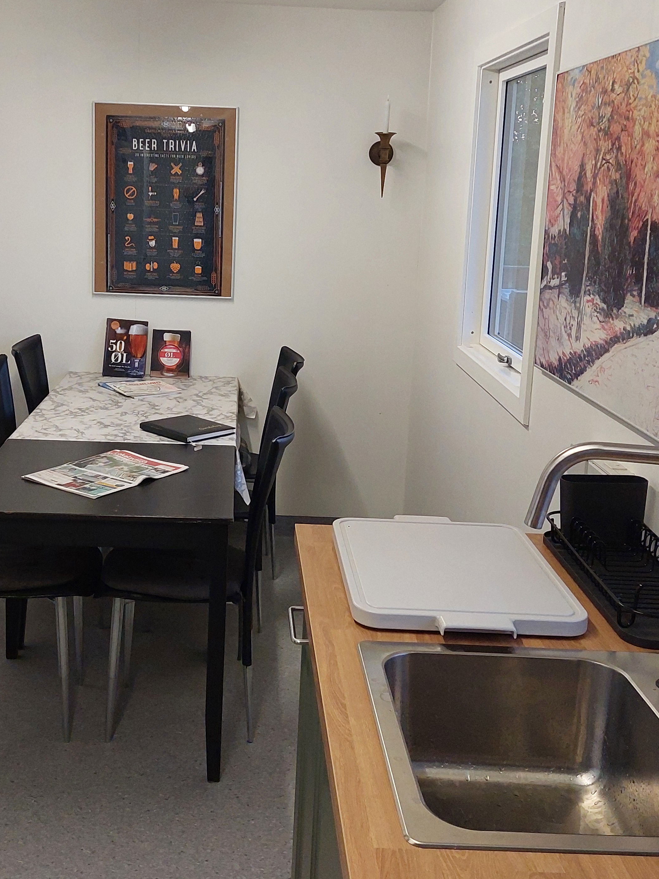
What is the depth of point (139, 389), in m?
4.191
